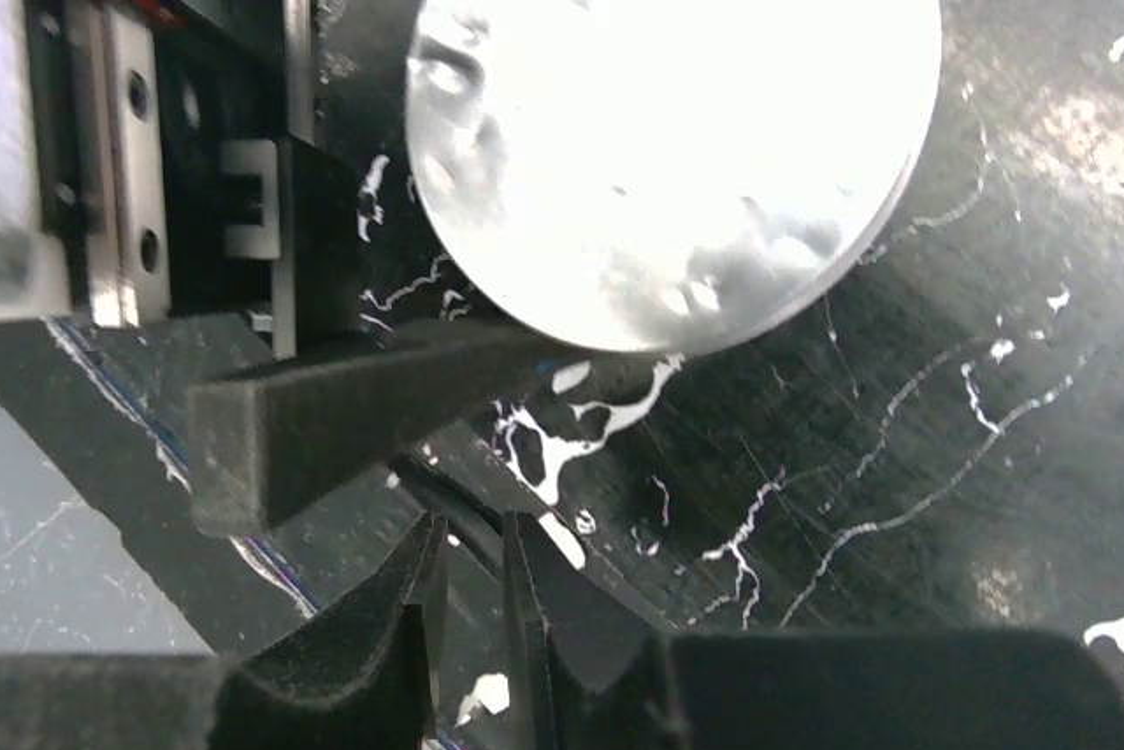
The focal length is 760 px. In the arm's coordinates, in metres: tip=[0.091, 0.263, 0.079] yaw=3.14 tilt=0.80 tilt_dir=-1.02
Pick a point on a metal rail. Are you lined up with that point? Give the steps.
Metal rail: pixel (139, 176)
Spot straight below the gripper: (592, 451)
Gap right in the picture ≈ -0.024 m
Gap up in the picture ≈ 0.062 m
Picture right, in the arm's axes = (cos(yaw), sin(yaw)) = (cos(3.14), sin(3.14)) = (-1.000, 0.002)
Picture up, in the arm's axes = (-sin(yaw), cos(yaw)) = (-0.002, -1.000)
Move = gap right × picture right + gap up × picture up = -0.024 × (-1.000, 0.002) + 0.062 × (-0.002, -1.000) = (0.024, -0.062) m
Goal = tip + move = (0.091, 0.263) + (0.024, -0.062) = (0.115, 0.201) m
Distance to move = √(0.024² + (-0.062)²) = 0.066 m
Lined up (within 0.02 m)? 0.066 ≥ 0.02, so no
